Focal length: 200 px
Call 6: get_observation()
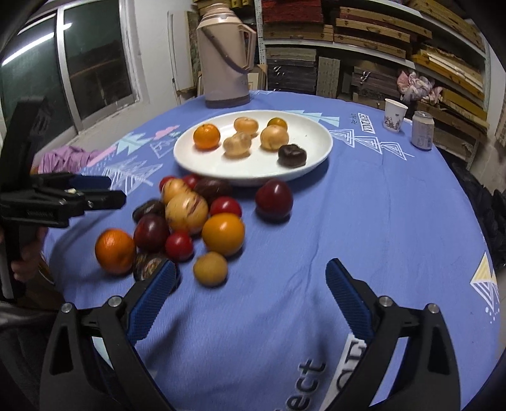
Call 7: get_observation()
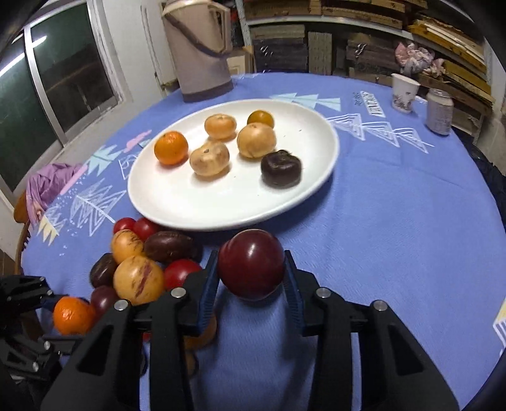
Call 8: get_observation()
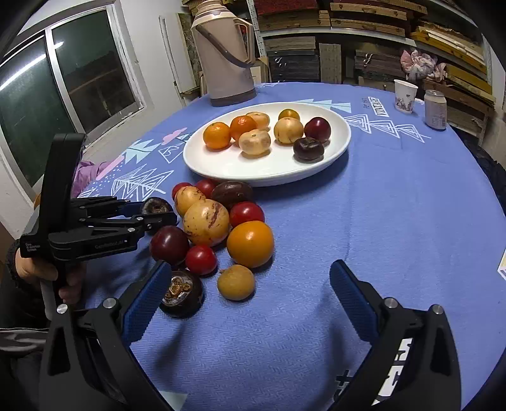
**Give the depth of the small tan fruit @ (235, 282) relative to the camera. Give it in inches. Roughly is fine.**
5 in.

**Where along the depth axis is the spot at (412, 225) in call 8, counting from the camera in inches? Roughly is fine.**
6 in.

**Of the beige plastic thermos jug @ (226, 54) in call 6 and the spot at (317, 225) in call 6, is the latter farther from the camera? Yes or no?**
No.

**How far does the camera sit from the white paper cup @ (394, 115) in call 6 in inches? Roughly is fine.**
15 in.

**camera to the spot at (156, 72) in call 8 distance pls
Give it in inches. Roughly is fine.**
45 in.

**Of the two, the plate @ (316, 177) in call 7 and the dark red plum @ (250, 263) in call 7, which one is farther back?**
The plate.

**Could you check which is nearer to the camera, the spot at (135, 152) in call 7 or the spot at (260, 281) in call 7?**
The spot at (260, 281) in call 7.

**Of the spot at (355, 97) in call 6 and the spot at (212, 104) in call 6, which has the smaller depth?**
The spot at (212, 104) in call 6.

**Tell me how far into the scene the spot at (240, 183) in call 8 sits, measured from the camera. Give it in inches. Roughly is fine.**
8 in.

